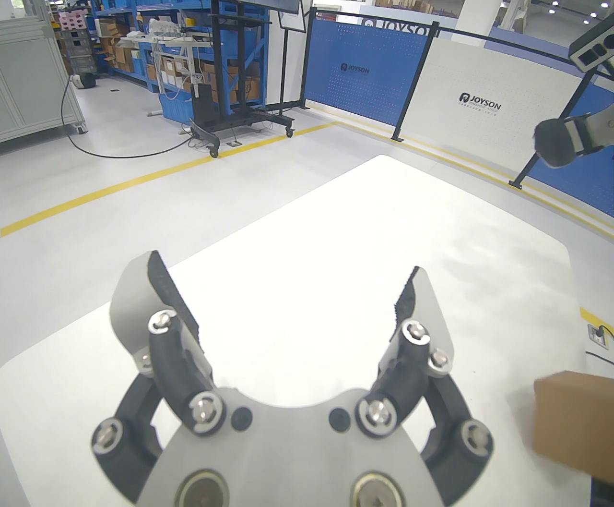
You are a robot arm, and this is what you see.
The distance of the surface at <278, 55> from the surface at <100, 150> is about 89.9 inches.
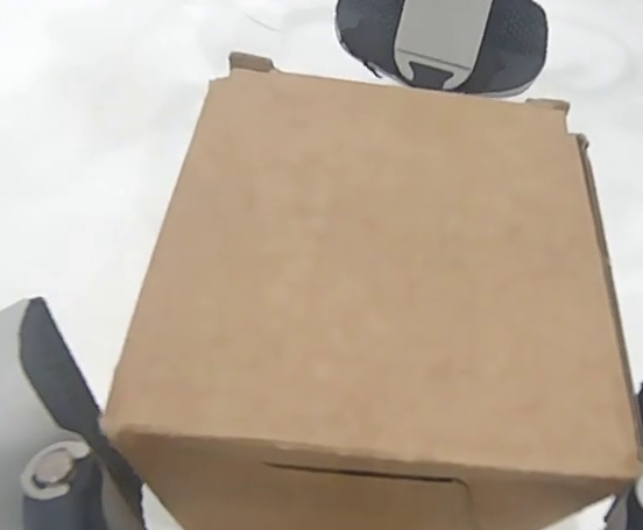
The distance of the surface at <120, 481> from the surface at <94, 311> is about 3.9 inches.
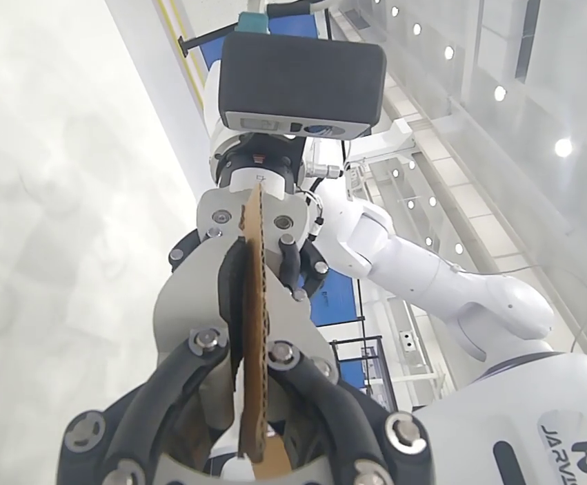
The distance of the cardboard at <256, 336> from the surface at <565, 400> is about 18.2 inches.
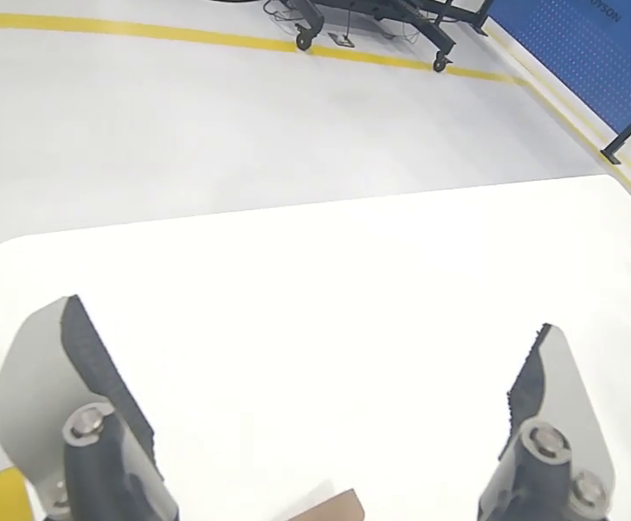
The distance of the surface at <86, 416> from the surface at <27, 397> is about 0.6 inches.
